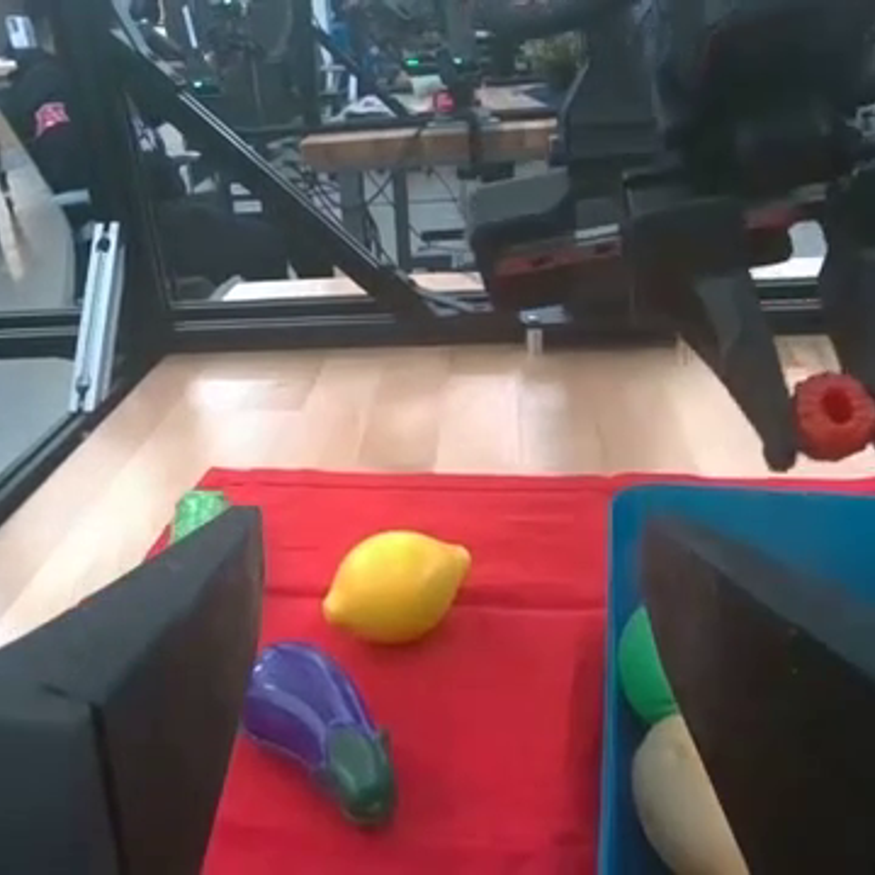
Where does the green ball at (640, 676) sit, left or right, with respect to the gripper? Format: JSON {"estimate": "right"}
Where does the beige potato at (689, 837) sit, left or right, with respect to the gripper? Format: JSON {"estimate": "right"}
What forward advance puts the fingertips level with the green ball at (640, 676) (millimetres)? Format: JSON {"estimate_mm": 108}
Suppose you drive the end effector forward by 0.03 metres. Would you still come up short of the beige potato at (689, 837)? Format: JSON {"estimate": true}
